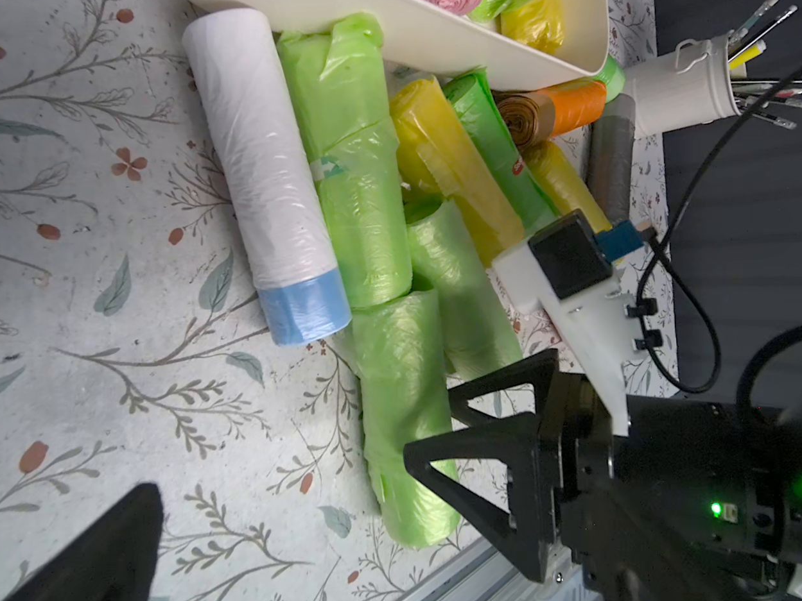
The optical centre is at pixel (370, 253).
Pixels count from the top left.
[request] Measured from the gripper fingertips, where does the white roll sit? Use cm and the camera axes x right, y forward, z up, and give x, y, z.
[reply] (-6.2, 9.3, 13.8)
